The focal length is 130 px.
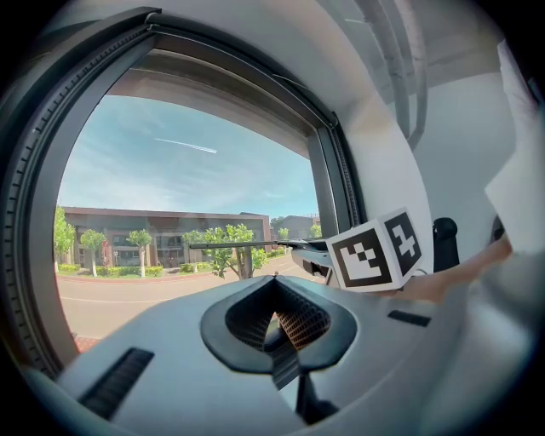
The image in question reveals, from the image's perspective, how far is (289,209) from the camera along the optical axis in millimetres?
521

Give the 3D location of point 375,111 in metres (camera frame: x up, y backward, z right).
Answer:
(0.473, -0.404, 0.471)

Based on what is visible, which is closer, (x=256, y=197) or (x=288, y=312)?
(x=288, y=312)

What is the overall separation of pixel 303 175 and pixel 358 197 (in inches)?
10.48

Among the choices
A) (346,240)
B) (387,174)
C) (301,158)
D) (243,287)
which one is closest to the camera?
(243,287)

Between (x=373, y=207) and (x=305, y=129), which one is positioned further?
(x=305, y=129)

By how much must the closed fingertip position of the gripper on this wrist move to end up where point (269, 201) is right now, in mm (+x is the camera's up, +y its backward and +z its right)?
(99, -358, -23)

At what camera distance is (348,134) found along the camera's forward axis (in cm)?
52.0

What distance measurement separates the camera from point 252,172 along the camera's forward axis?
0.436 m

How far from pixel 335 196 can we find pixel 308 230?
0.628 ft

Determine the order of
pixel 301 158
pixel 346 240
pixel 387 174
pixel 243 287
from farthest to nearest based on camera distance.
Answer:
1. pixel 301 158
2. pixel 387 174
3. pixel 346 240
4. pixel 243 287

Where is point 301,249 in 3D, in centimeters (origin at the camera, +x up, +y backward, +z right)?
(-6.4, -22.4, 5.1)

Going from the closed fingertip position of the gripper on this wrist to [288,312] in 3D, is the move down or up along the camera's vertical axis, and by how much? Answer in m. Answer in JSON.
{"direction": "down", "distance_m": 0.022}

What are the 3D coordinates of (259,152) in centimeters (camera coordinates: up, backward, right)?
(23.5, -45.9, -5.5)

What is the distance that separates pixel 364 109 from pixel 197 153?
750 millimetres

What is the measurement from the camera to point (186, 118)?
0.295 m

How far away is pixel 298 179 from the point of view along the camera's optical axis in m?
0.568

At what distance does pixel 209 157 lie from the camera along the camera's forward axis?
1.140 feet

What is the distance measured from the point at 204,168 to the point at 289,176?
335 mm

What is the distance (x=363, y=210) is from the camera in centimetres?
48.2

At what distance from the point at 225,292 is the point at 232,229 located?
0.322 metres

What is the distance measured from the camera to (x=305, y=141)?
638 millimetres

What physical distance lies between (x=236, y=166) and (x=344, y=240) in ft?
1.282

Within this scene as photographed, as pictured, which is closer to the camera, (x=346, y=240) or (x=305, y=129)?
(x=346, y=240)

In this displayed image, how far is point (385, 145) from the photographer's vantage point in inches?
15.72

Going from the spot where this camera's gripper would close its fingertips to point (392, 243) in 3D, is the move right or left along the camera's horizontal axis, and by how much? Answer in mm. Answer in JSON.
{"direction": "right", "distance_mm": 87}

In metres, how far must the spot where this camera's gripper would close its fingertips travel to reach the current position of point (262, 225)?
0.334
